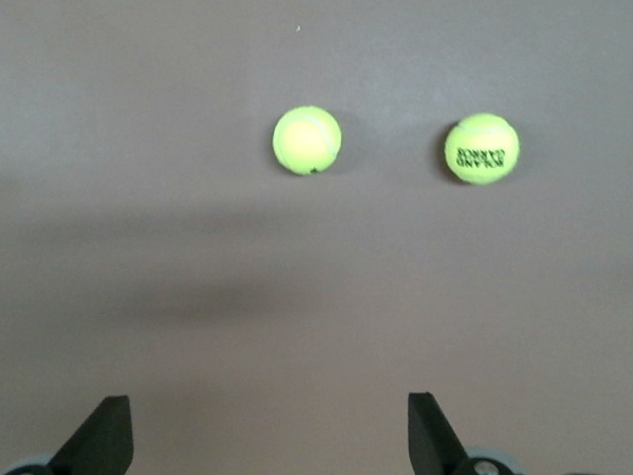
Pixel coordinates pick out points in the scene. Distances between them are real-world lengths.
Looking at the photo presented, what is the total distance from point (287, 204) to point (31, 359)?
0.36 m

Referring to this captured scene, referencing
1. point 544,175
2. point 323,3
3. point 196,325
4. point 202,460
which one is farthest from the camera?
point 202,460

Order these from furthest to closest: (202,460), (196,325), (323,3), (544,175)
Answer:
(202,460) > (196,325) > (544,175) > (323,3)

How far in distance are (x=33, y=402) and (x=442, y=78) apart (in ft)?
1.98

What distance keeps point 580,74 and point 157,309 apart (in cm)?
51.7

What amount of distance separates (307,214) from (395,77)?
0.17 meters

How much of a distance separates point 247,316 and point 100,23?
349 millimetres

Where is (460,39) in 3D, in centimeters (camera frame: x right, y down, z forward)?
(14.6, -20.1, 47.7)

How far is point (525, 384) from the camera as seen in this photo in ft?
1.80

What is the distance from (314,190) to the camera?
0.51 m

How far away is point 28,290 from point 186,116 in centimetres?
27.5

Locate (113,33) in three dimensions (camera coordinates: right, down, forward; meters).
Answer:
(-0.211, -0.213, 0.478)

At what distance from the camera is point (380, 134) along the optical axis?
0.50m

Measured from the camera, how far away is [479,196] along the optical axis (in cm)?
50.8

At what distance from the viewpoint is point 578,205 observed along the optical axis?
50.8cm

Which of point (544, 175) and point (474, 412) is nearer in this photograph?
point (544, 175)

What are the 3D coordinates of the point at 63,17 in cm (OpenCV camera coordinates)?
(-26.3, -22.9, 47.5)

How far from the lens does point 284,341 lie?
54.1cm

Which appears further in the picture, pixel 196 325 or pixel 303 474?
pixel 303 474

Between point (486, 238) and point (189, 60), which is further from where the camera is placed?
point (486, 238)

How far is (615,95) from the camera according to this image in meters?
0.49

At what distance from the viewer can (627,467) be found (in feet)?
1.86

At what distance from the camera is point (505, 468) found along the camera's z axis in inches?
4.19
